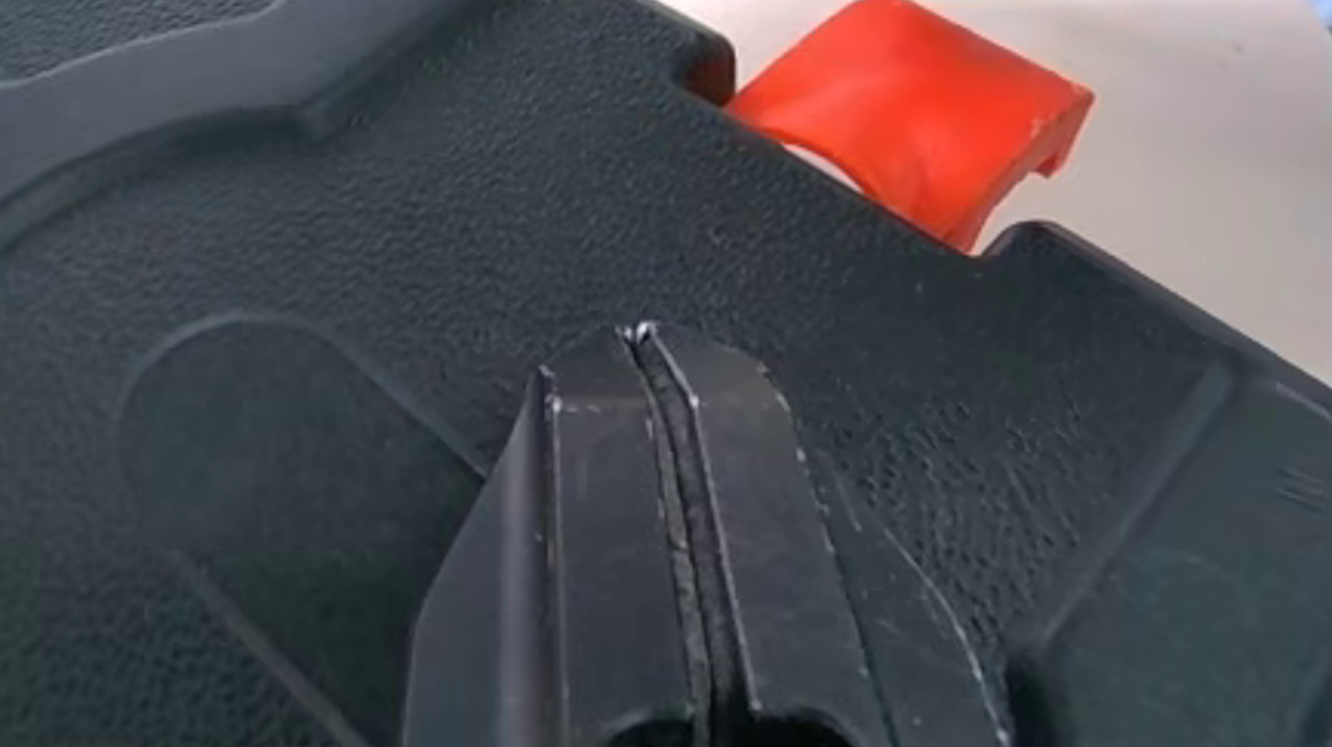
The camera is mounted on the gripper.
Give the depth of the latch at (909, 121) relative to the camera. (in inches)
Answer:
approx. 4.9in
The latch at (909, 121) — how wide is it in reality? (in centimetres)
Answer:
approx. 2.8cm
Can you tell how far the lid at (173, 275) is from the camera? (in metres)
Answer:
approx. 0.111m
